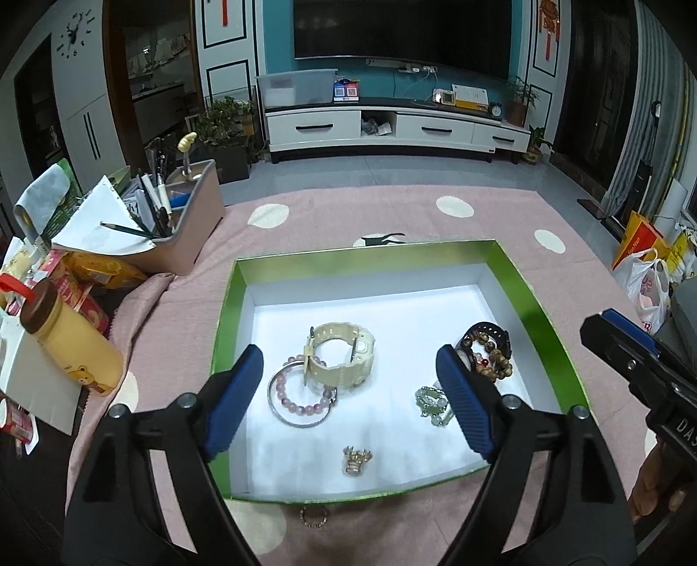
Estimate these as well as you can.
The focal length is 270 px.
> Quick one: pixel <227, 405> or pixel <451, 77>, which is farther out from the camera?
pixel <451, 77>
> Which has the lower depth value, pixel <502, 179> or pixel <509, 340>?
pixel <509, 340>
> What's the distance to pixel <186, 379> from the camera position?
approximately 0.224 m
